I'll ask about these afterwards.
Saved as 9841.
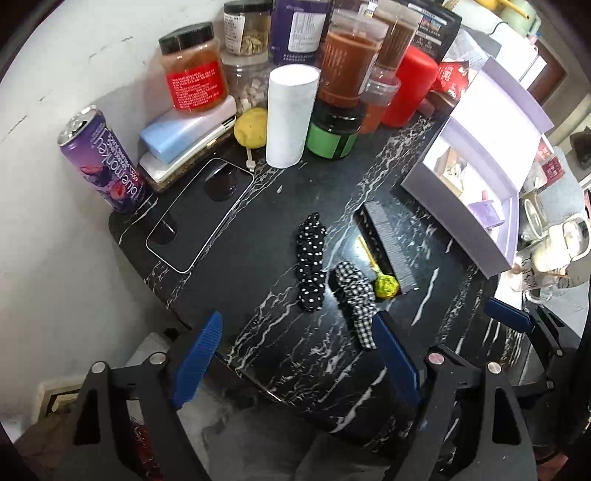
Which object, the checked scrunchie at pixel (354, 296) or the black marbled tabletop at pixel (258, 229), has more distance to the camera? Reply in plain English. Probably the black marbled tabletop.
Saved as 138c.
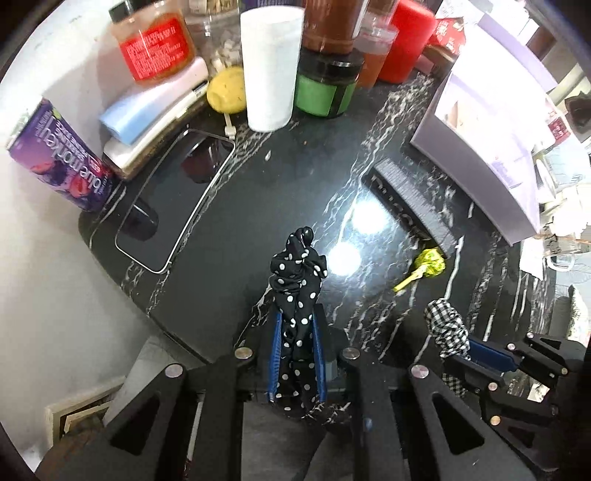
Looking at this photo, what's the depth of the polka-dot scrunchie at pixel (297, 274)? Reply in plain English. The camera is 0.109 metres from the polka-dot scrunchie at pixel (297, 274).
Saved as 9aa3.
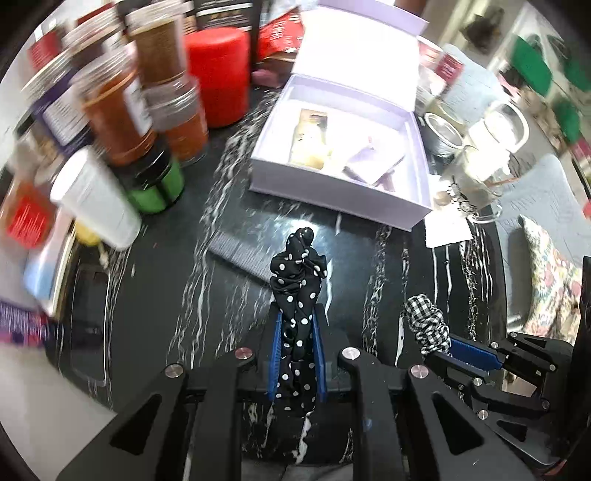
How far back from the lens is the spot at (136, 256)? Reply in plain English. Estimated at 0.224 metres.
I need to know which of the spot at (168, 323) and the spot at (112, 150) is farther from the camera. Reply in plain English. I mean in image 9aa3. I think the spot at (168, 323).
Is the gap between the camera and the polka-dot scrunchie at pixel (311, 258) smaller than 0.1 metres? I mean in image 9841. No.
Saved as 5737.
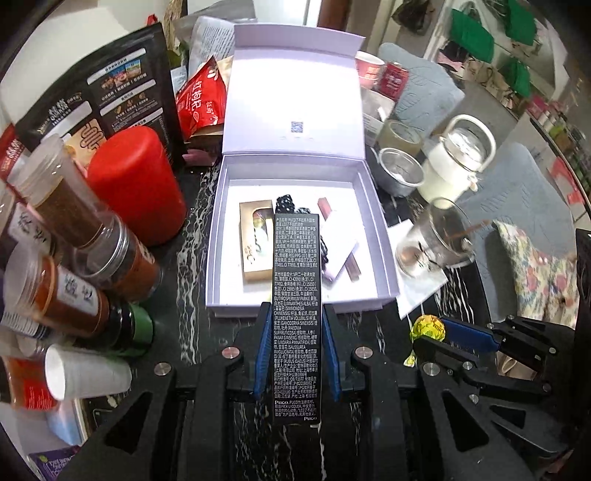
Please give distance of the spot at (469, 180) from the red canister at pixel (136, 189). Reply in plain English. Roughly 0.490 metres in a straight line.
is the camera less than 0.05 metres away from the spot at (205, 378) No.
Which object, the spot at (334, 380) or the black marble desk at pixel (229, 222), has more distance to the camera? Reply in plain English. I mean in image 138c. I'd go with the black marble desk at pixel (229, 222).
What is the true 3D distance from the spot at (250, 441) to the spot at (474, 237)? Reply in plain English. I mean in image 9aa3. Roughly 0.443 metres in a straight line.
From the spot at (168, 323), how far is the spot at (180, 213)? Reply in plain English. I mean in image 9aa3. It's about 0.132 metres.
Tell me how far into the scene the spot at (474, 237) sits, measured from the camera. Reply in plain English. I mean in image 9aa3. The spot at (474, 237) sits about 0.304 metres away.
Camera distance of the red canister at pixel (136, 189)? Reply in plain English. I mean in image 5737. 0.195 metres, roughly.
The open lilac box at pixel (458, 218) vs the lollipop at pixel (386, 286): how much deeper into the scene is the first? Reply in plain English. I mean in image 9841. Looks like 0.034 metres.
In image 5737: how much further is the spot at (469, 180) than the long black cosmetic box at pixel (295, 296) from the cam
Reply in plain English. It's 0.184 metres deeper.
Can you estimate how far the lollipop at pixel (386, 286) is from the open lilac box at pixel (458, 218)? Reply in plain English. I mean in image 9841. I get 0.161 metres.
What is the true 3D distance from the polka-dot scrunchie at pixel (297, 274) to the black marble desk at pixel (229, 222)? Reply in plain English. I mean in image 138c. It comes to 0.105 metres.
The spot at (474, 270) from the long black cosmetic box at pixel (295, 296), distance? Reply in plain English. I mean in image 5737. It comes to 0.420 metres.
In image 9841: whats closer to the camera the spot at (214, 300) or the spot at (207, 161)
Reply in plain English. The spot at (214, 300), it seems.
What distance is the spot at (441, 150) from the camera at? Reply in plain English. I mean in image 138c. Close to 0.212 metres.
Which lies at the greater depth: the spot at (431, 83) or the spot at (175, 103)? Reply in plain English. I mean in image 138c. The more distant is the spot at (431, 83).
